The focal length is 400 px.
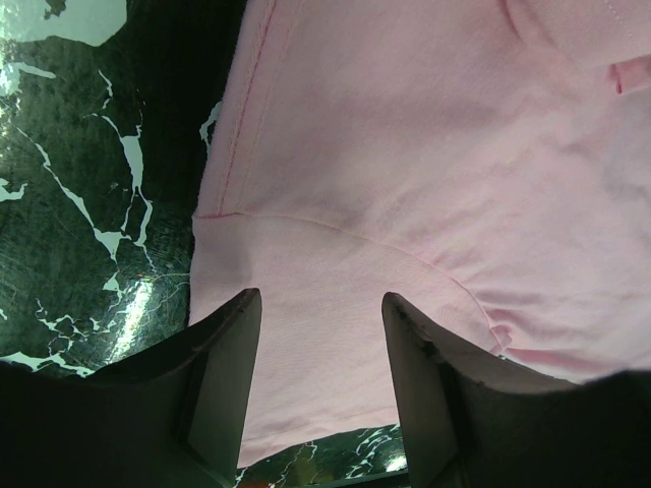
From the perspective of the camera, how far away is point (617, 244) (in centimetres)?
25.3

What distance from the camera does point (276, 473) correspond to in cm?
29.6

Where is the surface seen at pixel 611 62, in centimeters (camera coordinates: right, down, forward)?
(10.9, -7.1, 15.0)

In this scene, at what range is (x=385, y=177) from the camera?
0.495 ft

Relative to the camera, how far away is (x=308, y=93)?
4.80 inches

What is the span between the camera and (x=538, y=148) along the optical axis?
6.70 inches

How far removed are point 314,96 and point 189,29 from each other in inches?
1.56

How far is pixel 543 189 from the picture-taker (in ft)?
0.62

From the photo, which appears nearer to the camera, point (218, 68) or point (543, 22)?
point (218, 68)

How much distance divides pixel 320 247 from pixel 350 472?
27.5cm

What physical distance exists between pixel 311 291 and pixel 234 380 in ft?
0.24

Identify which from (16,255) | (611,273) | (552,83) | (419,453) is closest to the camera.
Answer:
(419,453)

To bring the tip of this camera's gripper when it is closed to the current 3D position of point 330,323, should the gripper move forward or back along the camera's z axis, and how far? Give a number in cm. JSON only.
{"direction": "forward", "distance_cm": 4.9}

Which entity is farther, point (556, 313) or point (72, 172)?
point (556, 313)

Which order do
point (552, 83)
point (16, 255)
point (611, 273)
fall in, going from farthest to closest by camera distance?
1. point (611, 273)
2. point (552, 83)
3. point (16, 255)

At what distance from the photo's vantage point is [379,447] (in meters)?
0.34

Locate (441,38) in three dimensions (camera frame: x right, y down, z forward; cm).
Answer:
(3.7, -6.7, 12.5)

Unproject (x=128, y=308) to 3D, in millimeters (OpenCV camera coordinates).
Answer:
(-76, 23, 151)

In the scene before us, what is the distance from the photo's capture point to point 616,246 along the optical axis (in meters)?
0.25

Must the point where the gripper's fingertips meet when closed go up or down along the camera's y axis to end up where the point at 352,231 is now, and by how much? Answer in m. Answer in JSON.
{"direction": "up", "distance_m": 0.026}

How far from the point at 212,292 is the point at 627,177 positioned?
0.22 m

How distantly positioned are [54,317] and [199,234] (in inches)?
2.45

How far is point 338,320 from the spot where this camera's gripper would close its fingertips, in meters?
0.05

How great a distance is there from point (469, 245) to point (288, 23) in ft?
0.45

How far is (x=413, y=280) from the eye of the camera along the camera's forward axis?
0.20 m

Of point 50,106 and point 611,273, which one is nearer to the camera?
point 50,106

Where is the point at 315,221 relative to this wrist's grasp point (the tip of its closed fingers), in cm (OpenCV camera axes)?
(-0.2, -3.0, 0.5)
